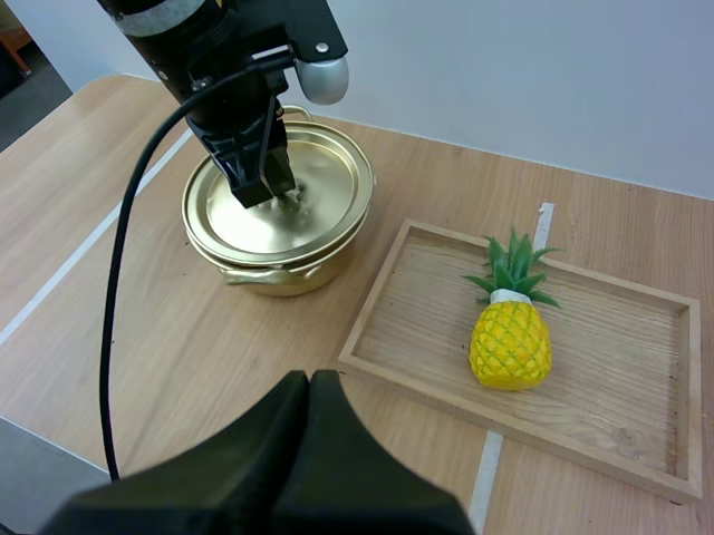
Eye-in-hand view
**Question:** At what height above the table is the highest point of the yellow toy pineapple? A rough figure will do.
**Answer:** 7 centimetres

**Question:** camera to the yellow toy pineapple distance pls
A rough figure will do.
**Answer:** 30 centimetres

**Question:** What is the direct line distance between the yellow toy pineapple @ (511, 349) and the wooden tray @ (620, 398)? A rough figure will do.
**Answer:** 11 centimetres

